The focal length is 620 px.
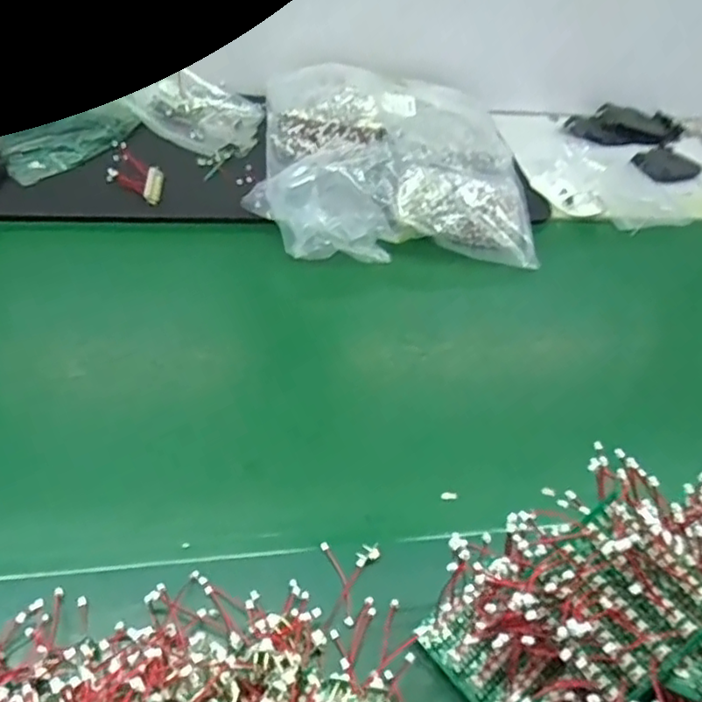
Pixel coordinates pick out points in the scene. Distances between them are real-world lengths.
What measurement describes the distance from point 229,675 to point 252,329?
0.45m

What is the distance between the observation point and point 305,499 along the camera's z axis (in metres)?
0.79

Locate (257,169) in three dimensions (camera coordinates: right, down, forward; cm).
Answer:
(-11.3, -22.0, 75.1)

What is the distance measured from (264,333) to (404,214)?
8.51 inches

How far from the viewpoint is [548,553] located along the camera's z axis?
0.36 meters

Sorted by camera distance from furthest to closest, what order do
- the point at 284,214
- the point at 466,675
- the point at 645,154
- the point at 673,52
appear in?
the point at 673,52, the point at 645,154, the point at 284,214, the point at 466,675

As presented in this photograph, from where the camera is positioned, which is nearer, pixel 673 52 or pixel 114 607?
pixel 114 607

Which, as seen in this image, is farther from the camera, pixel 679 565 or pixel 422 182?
pixel 422 182

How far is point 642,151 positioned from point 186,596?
2.740 ft

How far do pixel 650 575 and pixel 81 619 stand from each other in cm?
32.9

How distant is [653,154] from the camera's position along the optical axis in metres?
0.89

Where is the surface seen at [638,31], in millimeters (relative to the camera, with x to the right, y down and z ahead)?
(558, -620, 1201)

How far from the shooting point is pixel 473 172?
706mm

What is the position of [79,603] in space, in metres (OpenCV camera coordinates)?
(-0.164, 0.153, 0.374)

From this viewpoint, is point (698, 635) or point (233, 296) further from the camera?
point (233, 296)

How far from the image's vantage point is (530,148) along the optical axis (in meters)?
0.85

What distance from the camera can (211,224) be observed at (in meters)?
0.67

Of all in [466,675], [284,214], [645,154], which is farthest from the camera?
[645,154]

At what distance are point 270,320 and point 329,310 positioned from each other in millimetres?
70

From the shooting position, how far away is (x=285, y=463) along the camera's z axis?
2.537 ft

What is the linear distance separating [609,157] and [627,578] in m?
0.66

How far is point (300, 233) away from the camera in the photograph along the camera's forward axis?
626 mm

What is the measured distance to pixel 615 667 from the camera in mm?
338
